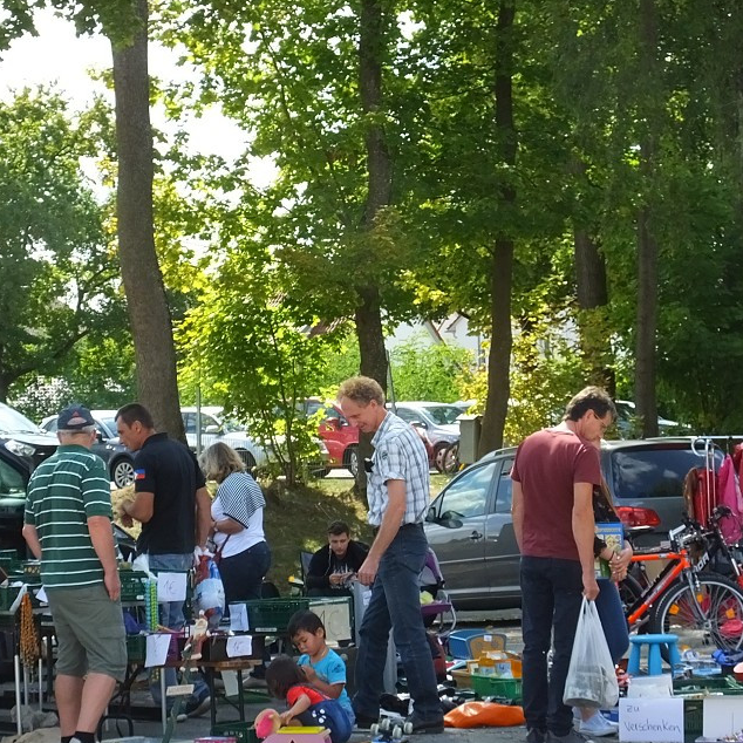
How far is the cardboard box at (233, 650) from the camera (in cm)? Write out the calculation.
Endpoints: (201, 649), (265, 646)
Physical span ≈ 37.3 cm
Span in the image = √((265 − 201)² + (649 − 646)²) = 64 px
Focal length ≈ 1730 px
Distance = focal length × physical span / span in the image = 1730 × 37.3 / 64 = 1008.3 cm
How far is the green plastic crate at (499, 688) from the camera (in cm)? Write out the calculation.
Endpoints: (471, 686), (522, 691)
Physical span ≈ 32.2 cm
Span in the image = √((522 − 471)² + (691 − 686)²) = 51 px
Distance = focal length × physical span / span in the image = 1730 × 32.2 / 51 = 1092.3 cm
